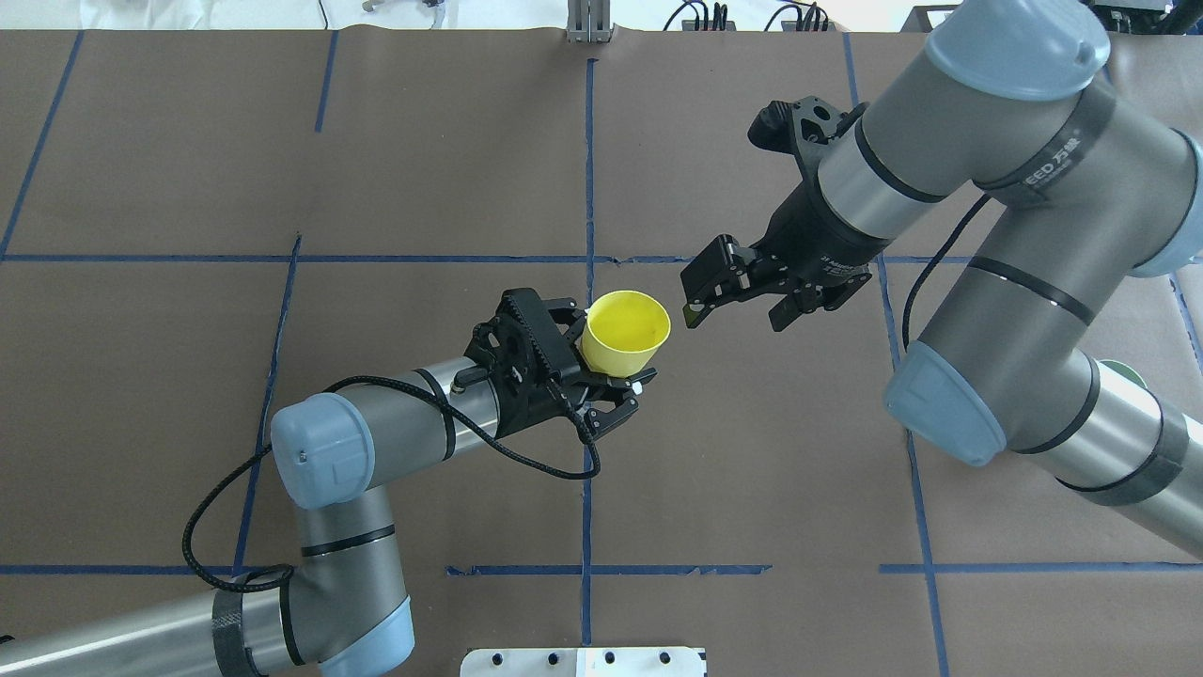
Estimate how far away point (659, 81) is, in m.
1.009
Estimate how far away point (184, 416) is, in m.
0.817
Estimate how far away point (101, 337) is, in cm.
85.2
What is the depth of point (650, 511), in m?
0.783
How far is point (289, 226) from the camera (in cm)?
90.7
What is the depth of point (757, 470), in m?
0.796
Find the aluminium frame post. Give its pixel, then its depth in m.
(587, 21), 0.991 m
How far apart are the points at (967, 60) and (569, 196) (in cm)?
64.1
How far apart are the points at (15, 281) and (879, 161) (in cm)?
106.4
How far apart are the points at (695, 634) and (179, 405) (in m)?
0.683
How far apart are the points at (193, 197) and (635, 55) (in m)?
0.682
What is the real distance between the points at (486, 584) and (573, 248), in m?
0.440
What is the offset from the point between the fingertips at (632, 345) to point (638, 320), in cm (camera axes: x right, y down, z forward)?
0.5, -2.5, -0.8
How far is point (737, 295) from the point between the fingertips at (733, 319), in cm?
7.7
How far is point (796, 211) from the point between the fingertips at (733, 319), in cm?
15.3
